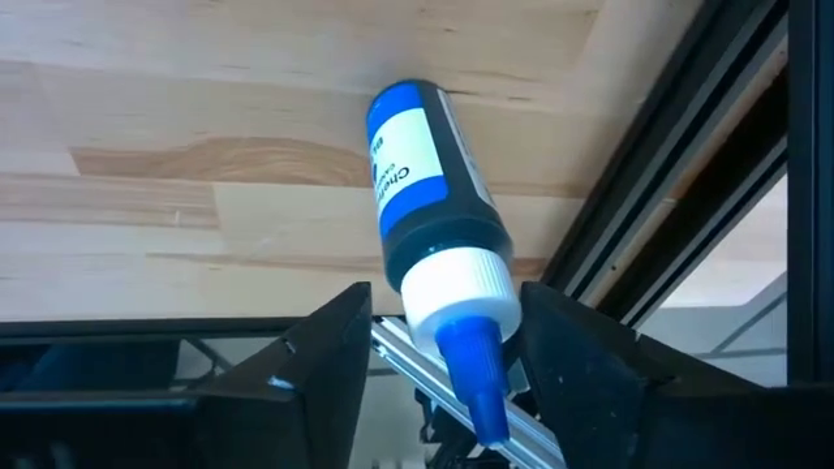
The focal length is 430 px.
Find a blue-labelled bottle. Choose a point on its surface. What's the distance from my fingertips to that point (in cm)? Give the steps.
Where the fingertips would meet: at (456, 305), depth ≈ 10.9 cm
Blue-labelled bottle: at (447, 245), depth ≈ 10.2 cm
Forward = object depth − fingertip depth = 10.2 − 10.9 = -0.7 cm
Right of the fingertips ≈ -0.3 cm
Down from the fingertips ≈ -1.6 cm
Straight-line distance = √(forward² + right² + down²) = √((-0.7)² + (-0.3)² + (-1.6)²) = 1.8 cm
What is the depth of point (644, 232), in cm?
23.0
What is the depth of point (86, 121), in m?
0.15
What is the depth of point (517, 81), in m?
0.16
